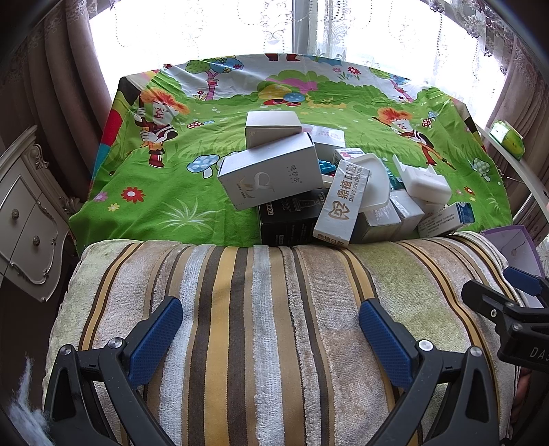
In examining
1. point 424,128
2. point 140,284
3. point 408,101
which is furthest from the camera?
point 408,101

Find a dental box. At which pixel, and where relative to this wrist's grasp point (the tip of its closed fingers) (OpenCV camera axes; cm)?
(345, 202), offset (6.2, -6.4, 3.6)

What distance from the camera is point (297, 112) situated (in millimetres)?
433

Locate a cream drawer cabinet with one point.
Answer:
[23,213]

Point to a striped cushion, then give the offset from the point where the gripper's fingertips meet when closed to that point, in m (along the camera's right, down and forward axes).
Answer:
(274, 309), offset (0.002, 0.003, -0.025)

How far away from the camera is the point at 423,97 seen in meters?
0.397

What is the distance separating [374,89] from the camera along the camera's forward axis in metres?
0.475

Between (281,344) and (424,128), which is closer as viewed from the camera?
(281,344)

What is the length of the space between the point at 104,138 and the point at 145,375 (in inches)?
14.50

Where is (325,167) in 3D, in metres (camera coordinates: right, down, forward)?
(0.062, -0.078, 0.223)

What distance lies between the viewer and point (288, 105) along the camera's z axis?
45.8 centimetres

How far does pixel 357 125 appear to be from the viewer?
40.0 centimetres

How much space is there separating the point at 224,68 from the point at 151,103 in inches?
10.25

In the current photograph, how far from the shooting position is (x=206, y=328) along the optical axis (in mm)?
100

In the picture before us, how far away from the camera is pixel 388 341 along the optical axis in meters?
0.073

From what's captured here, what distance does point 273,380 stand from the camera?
0.254 ft

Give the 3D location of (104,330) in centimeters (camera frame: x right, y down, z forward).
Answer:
(-9.9, 5.5, 8.7)

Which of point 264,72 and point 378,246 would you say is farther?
point 264,72

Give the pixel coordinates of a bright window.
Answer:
(309, 28)

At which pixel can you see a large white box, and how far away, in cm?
(271,174), 16.8 cm

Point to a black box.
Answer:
[291,219]

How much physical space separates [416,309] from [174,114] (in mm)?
507

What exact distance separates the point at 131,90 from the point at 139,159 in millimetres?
184
